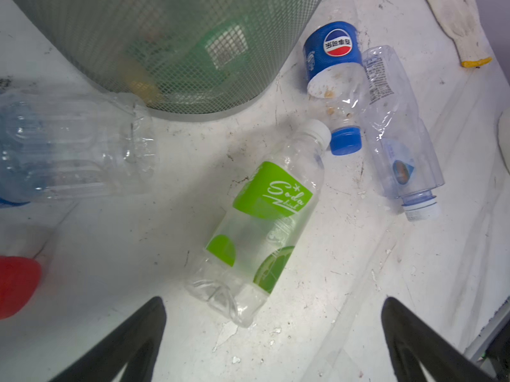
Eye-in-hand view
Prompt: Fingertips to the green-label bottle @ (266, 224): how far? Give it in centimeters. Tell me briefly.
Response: My estimate: 5.6 centimetres.

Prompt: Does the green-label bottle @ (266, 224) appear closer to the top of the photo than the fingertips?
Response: Yes.

